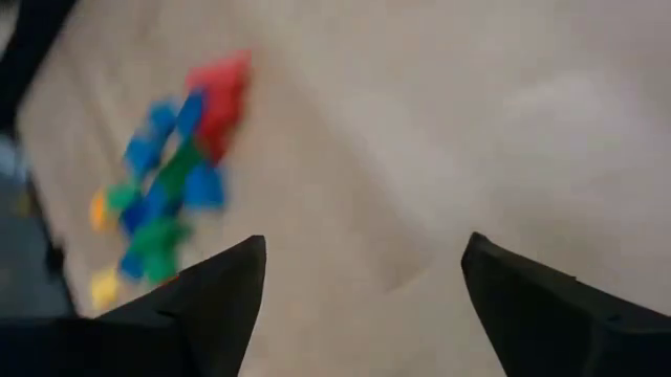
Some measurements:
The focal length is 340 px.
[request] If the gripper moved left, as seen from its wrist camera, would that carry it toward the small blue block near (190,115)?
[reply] Yes.
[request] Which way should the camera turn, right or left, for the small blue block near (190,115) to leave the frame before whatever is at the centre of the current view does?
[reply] Right.
